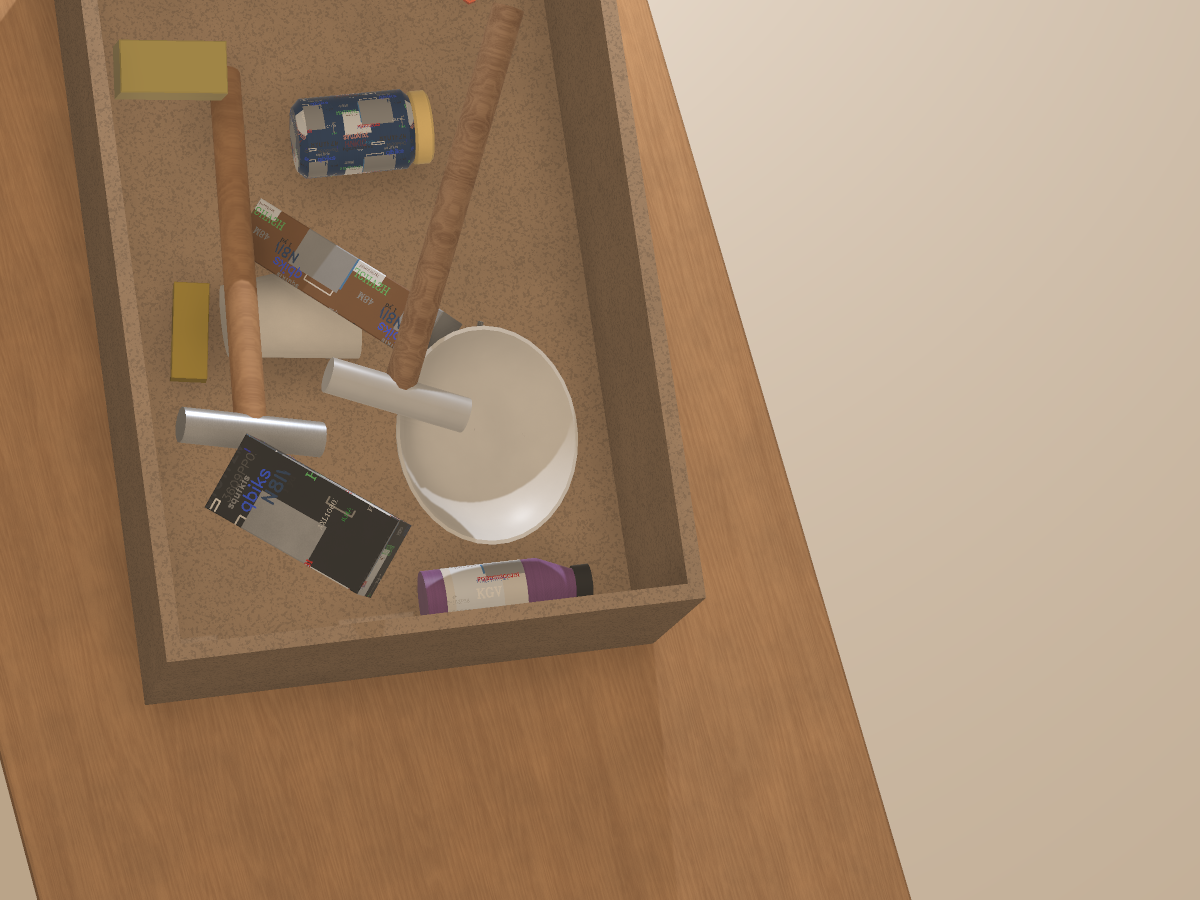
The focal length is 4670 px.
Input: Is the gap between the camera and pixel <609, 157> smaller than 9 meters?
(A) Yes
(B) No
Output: (A) Yes
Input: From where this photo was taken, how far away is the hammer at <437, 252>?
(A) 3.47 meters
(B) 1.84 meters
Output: (A) 3.47 meters
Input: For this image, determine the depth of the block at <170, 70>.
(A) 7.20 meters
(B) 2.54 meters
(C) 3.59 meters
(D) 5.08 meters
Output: (C) 3.59 meters
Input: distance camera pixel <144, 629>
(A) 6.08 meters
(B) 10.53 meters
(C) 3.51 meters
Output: (C) 3.51 meters
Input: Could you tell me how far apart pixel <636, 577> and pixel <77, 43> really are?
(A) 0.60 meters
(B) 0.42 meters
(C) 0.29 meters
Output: (A) 0.60 meters
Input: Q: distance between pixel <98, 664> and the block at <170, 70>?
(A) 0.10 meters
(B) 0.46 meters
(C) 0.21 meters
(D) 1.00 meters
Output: (B) 0.46 meters
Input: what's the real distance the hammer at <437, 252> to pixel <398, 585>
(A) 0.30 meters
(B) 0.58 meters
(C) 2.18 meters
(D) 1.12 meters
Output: (A) 0.30 meters
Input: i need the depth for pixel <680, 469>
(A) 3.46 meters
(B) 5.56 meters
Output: (A) 3.46 meters
